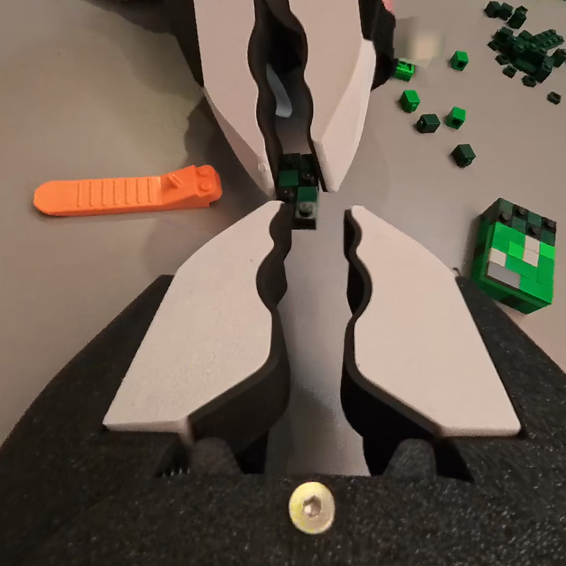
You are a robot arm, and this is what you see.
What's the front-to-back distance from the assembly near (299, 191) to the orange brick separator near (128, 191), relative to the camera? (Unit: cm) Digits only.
2.4
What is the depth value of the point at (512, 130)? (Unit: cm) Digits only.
23.2
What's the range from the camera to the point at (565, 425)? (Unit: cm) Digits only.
6.3
